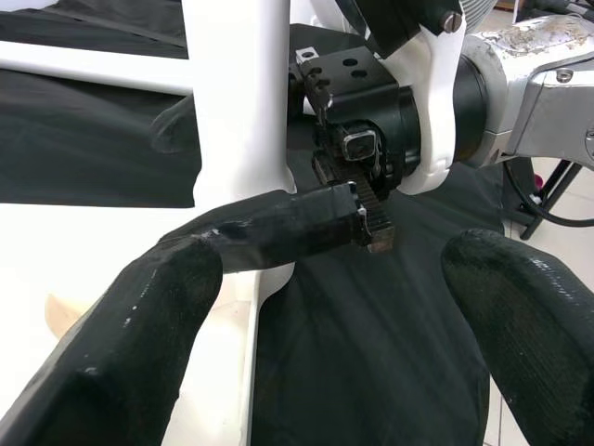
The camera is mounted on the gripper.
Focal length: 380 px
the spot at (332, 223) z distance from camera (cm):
11.7
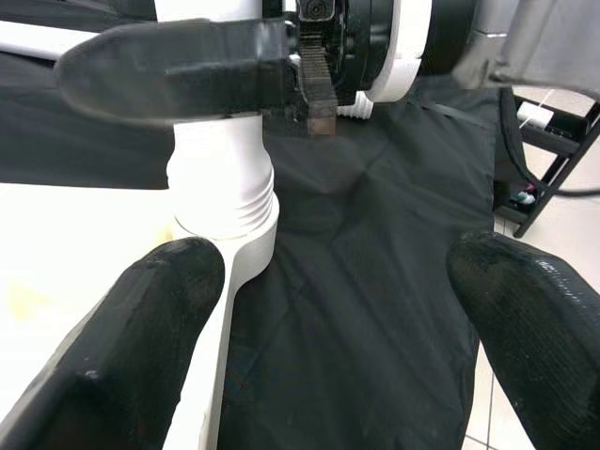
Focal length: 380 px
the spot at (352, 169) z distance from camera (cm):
32.4
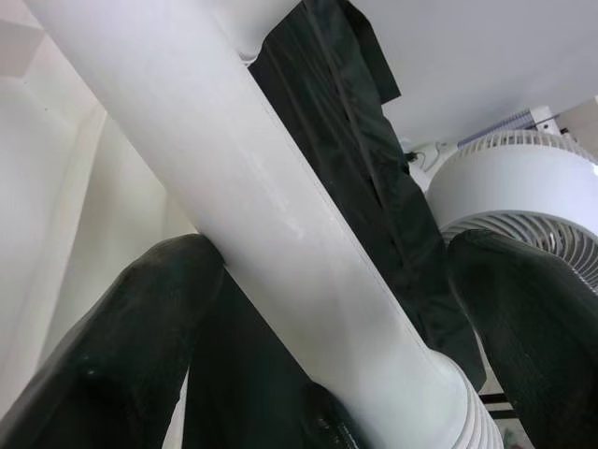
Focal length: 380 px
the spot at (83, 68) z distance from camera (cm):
8.0
